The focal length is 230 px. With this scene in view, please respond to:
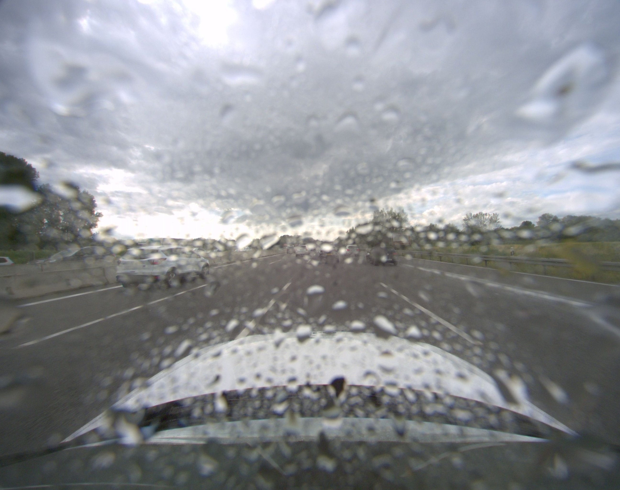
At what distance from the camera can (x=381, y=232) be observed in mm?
50977

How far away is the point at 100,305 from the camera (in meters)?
6.43

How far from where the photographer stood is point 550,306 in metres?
5.35

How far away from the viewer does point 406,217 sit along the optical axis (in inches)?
1937

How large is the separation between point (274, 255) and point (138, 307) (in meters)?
35.1

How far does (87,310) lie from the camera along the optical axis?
19.2 feet

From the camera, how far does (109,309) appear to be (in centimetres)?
575

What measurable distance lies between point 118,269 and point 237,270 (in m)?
8.17

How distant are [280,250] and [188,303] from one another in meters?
47.2

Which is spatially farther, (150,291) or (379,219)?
(379,219)

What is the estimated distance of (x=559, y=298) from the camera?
5854mm

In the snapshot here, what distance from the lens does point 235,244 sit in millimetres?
77359

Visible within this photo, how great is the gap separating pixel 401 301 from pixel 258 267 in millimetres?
13088

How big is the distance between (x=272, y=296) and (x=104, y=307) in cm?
431

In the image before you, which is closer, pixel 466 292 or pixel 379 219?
pixel 466 292

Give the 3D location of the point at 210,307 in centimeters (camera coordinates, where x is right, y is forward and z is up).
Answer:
(-265, 593, -160)

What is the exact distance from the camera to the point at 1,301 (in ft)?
23.1

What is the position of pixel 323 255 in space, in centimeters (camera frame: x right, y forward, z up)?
(79, 1890, -99)

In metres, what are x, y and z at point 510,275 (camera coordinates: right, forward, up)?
(8.59, 10.17, -1.40)

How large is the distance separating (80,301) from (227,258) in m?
17.4

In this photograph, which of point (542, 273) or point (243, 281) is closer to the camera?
point (243, 281)

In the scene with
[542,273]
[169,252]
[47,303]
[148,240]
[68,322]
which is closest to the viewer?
[68,322]

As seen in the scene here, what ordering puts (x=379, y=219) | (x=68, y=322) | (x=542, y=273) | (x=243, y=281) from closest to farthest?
(x=68, y=322) → (x=243, y=281) → (x=542, y=273) → (x=379, y=219)
